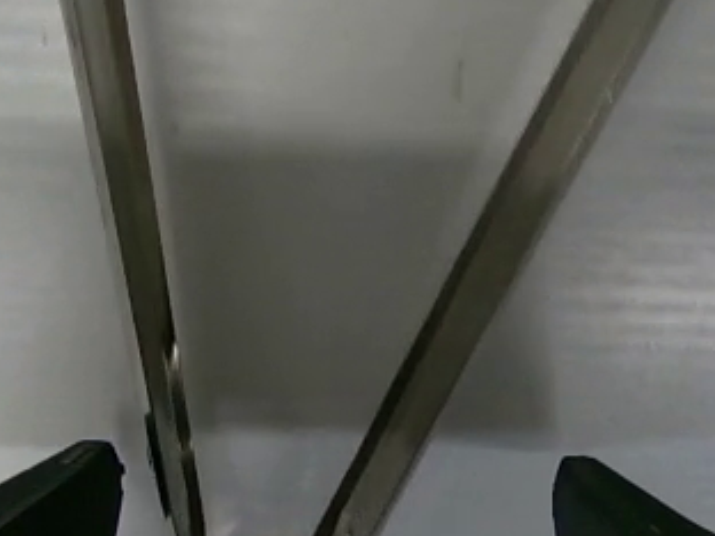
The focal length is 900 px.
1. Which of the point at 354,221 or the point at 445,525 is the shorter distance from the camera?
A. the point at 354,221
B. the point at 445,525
A
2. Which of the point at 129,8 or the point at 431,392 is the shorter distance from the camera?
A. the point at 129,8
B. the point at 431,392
A
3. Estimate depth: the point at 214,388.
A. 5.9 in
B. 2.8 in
A
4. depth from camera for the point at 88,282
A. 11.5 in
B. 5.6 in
B
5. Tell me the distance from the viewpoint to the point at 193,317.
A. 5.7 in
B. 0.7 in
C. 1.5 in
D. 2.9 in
A
